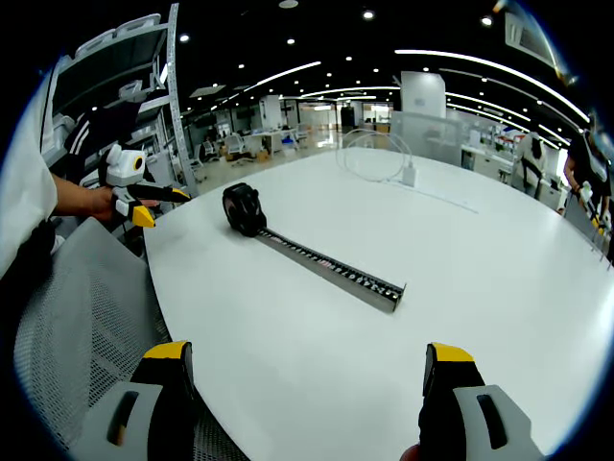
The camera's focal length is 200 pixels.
1. Who's closer to the camera, the case at (245, 207) or the spot at pixel (316, 398)?
The spot at pixel (316, 398)
2. Range to the spot at pixel (313, 120)?
Around 4.96 metres
3. I want to know how far the spot at pixel (288, 294) is from the camera.
Around 0.23 metres
4. I need to know: is the spot at pixel (240, 118) nearer the camera than the spot at pixel (366, 390) is? Yes or no?
No
5. what's the real distance the case at (245, 207) to the spot at pixel (288, 294)
Around 0.17 metres
6. Camera-to-spot at pixel (301, 138) range?
Around 4.67 metres
7. I want to know how far the spot at pixel (233, 174) is from the camera.
Around 3.56 metres
8. What distance is there between the spot at pixel (366, 390) and the spot at pixel (301, 138)?
Around 5.35 metres
